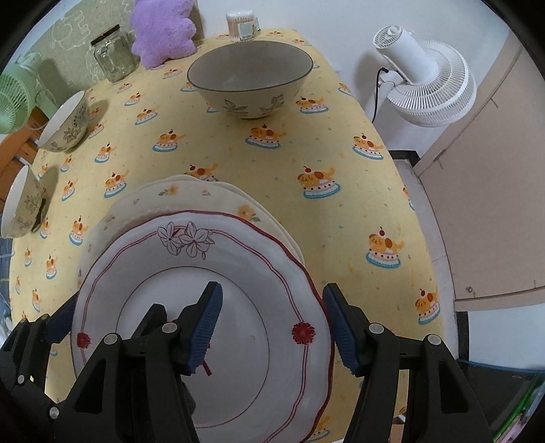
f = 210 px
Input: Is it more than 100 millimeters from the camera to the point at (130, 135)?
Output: Yes
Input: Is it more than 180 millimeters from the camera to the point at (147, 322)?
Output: No
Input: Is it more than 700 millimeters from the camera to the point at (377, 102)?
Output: No
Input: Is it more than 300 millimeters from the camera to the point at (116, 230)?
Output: No
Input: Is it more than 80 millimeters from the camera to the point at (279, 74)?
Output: Yes
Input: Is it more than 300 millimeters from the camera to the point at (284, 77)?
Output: No
